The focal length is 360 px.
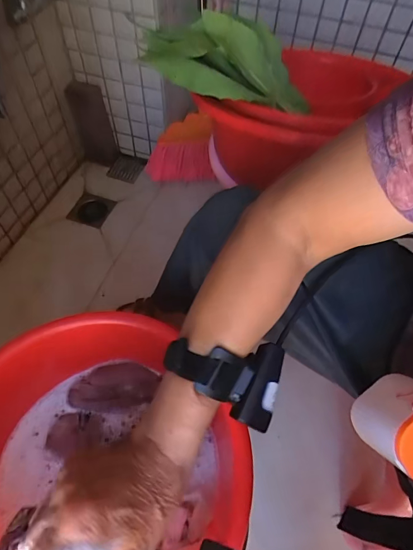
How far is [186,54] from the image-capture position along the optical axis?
446 millimetres

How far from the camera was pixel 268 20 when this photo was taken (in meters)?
0.884

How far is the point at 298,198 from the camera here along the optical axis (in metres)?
0.249

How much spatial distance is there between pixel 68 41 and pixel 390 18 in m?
0.734

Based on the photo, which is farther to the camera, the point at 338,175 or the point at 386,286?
the point at 386,286

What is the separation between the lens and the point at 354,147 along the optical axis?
229 millimetres

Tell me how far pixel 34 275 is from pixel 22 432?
47.1cm

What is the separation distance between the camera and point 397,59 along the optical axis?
86.9 centimetres

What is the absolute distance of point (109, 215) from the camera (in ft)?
3.081

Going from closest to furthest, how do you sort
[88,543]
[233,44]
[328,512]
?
[88,543] → [233,44] → [328,512]

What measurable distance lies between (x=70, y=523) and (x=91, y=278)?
742mm

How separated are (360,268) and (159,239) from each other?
1.977 ft

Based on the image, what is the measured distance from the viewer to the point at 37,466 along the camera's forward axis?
468mm

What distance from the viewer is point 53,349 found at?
0.462m

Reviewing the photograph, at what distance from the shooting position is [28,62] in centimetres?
75.1

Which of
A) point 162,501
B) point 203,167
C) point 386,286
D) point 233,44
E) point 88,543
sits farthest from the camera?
point 203,167

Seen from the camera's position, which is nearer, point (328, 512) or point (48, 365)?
point (48, 365)

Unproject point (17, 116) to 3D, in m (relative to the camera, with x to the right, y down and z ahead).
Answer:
(-0.404, -0.340, 0.772)

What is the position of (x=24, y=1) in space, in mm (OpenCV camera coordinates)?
(-323, -486, 638)

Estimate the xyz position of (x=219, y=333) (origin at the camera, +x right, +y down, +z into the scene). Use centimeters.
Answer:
(0.9, 4.3, 26.6)

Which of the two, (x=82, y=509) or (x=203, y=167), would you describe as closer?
(x=82, y=509)

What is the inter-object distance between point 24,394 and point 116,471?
0.936ft

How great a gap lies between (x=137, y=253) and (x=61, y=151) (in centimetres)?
36.4
